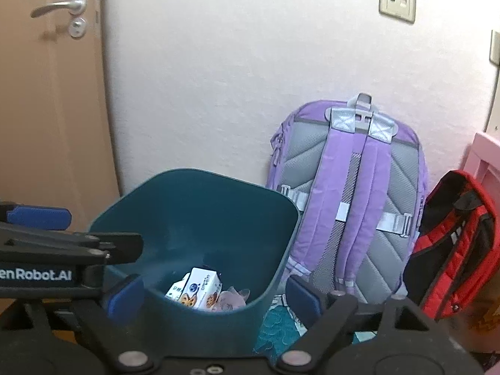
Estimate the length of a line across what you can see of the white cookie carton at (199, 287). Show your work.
Physical span ≈ 6.3 cm
Edges: (185, 281), (218, 296)
Span in pixels = sqrt((218 - 185)^2 + (296 - 281)^2) = 36 px
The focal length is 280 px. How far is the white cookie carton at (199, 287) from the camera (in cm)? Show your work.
Depth = focal length * physical span / span in pixels = 280 * 6.3 / 36 = 49.0 cm
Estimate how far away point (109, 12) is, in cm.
55.1
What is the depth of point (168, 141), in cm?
73.2
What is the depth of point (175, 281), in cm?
50.1
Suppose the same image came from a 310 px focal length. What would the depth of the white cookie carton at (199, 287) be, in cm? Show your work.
Depth = focal length * physical span / span in pixels = 310 * 6.3 / 36 = 54.2 cm
